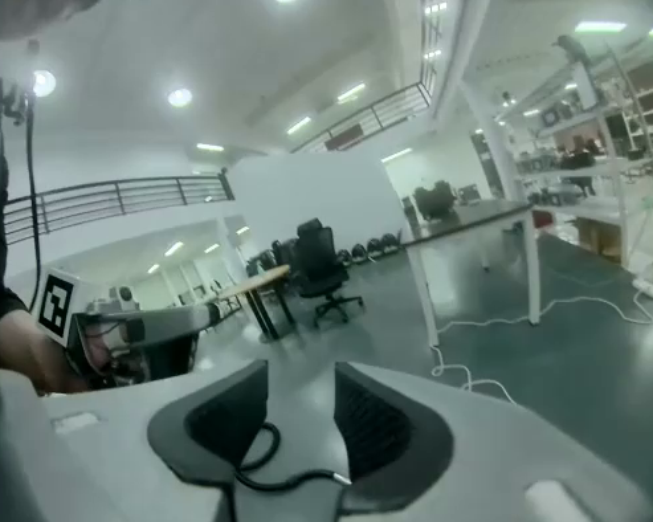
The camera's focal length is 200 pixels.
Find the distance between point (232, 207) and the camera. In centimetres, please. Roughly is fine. 497
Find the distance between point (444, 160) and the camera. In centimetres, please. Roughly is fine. 495
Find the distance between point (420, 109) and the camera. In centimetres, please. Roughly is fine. 440
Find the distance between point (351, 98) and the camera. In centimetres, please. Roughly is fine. 496
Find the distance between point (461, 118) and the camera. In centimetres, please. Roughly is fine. 411
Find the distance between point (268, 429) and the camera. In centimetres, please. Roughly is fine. 101
